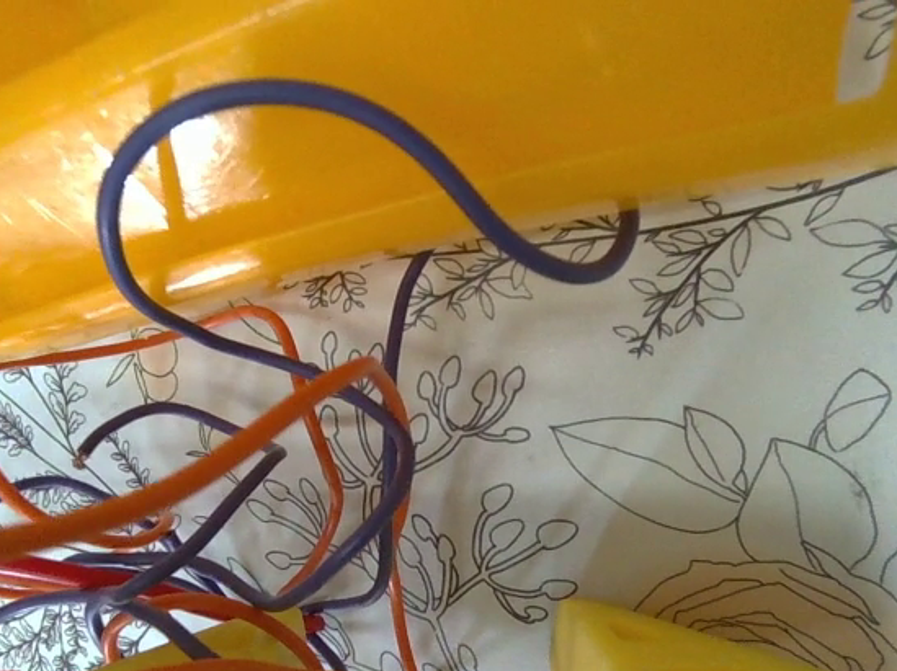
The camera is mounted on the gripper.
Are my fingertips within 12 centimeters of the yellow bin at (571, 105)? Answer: yes
